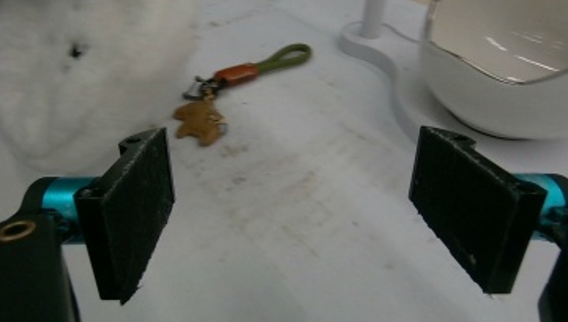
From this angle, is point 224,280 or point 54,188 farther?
point 224,280

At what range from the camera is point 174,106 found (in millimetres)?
301

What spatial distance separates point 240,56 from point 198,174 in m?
0.168

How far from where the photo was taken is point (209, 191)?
9.14 inches

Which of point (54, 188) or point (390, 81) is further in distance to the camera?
point (390, 81)

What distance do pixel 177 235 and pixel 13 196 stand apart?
0.428 ft

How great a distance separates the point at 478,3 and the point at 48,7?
0.932 feet

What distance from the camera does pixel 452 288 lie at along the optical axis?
185mm

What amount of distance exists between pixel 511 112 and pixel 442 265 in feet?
0.322

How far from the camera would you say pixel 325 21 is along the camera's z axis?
0.412m

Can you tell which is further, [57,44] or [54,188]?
[57,44]

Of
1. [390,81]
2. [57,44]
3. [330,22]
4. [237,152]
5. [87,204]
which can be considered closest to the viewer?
[87,204]

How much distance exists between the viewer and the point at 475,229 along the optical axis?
86 mm

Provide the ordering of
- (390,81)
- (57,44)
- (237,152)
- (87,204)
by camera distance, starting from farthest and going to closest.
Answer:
(390,81), (237,152), (57,44), (87,204)

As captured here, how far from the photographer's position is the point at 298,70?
1.107 ft

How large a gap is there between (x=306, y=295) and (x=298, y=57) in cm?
23.2

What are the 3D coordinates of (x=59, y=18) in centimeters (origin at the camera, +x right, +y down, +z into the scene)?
(-12.4, -7.9, 18.3)

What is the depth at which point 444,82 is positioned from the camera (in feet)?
0.747

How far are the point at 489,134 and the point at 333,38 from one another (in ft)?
0.652

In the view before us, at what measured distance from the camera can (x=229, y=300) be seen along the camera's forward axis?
180 mm

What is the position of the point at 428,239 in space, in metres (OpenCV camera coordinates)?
(0.085, 0.046, 0.206)

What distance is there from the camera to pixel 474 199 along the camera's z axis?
0.086m

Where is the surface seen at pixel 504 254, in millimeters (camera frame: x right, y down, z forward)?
(49, 21, 79)
